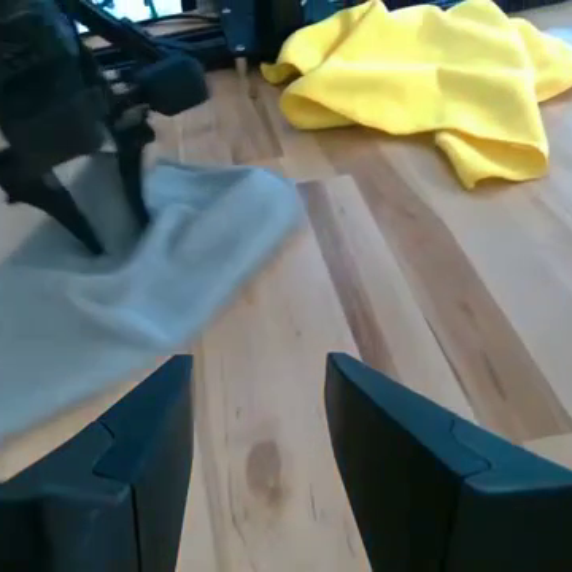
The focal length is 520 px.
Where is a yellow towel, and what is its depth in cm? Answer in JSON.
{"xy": [420, 69], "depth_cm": 43.1}
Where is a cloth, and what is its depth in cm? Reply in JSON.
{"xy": [53, 323], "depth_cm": 34.2}
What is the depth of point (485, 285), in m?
0.312
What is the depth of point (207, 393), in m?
0.290
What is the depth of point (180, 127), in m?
0.487
